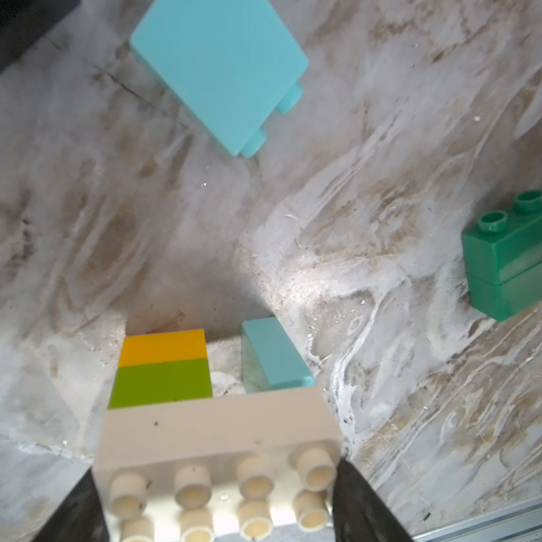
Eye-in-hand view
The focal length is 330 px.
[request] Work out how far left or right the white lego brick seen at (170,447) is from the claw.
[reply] 1.3 centimeters to the left
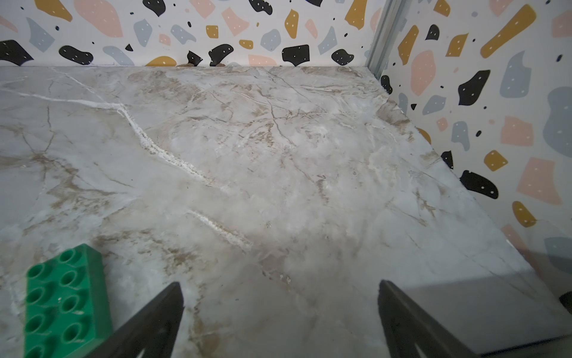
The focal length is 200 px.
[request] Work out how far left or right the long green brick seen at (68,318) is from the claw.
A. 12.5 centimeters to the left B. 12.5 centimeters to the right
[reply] A
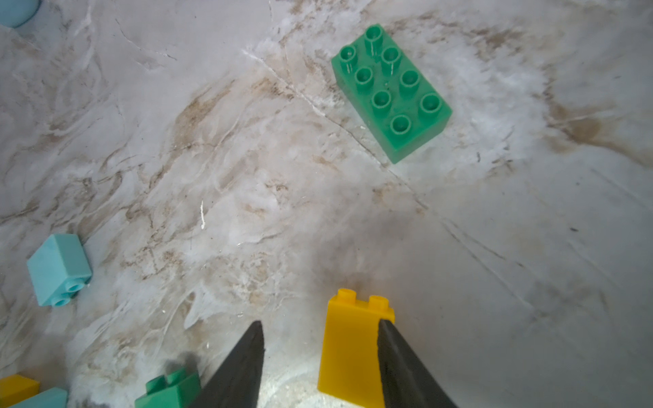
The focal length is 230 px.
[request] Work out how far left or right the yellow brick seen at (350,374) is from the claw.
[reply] 1.3 centimeters to the right
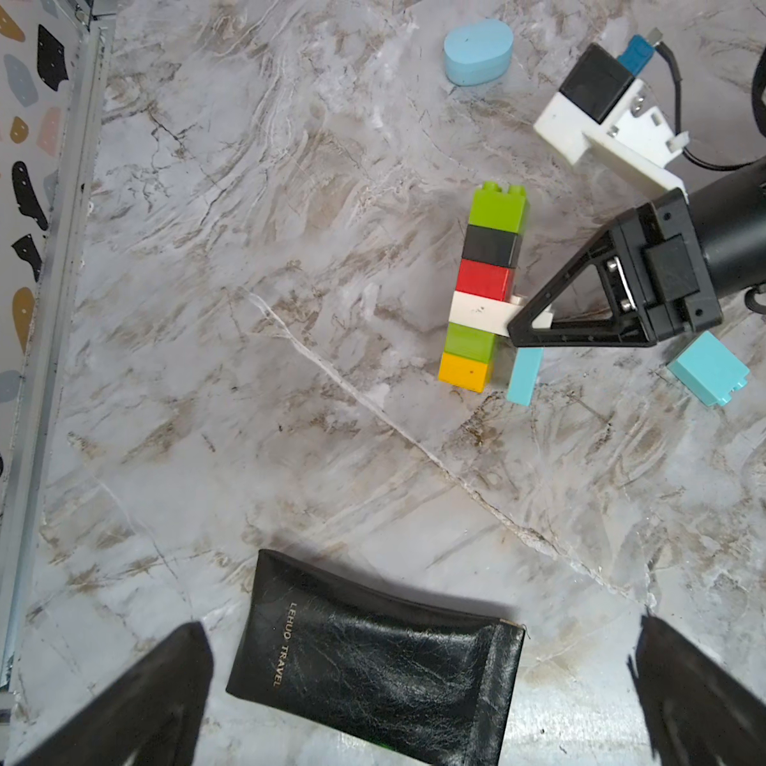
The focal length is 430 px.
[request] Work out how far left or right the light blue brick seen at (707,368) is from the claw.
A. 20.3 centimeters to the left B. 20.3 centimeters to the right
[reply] B
